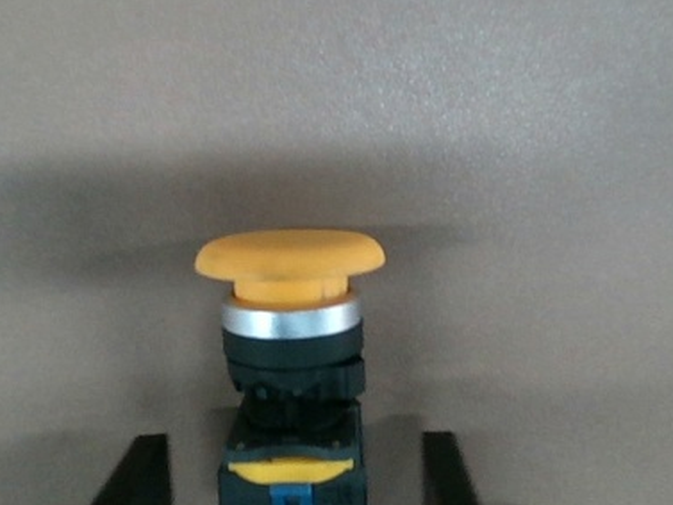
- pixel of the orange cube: orange cube not found
- camera range to the button: 14.2 cm
- the spot at <356, 264> camera range: 14.4 cm
